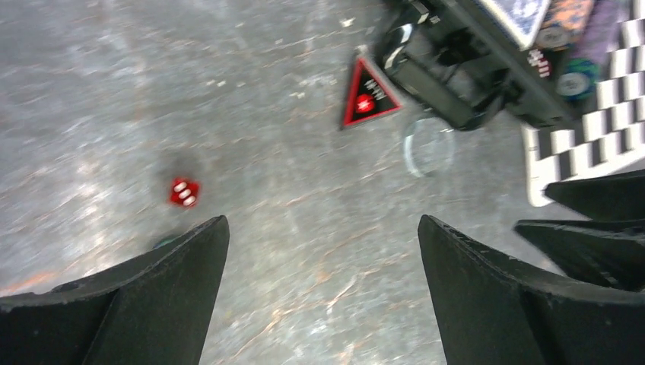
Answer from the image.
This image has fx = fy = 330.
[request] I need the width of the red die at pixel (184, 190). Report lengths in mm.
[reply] 16 mm
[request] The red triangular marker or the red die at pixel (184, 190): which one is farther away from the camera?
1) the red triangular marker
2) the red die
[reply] 1) the red triangular marker
